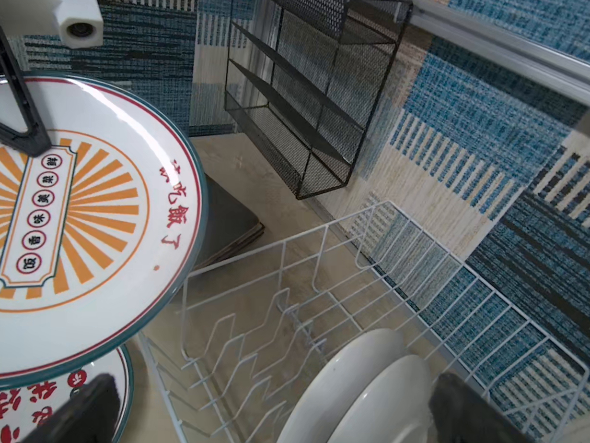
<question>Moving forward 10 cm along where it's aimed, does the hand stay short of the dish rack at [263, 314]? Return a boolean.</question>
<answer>True</answer>
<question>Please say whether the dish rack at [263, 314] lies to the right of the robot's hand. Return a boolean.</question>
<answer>False</answer>
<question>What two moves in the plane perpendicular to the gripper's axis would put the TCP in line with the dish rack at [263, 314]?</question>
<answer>1.5 cm left / 25.6 cm down</answer>
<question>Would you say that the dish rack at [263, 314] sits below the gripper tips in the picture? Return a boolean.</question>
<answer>False</answer>
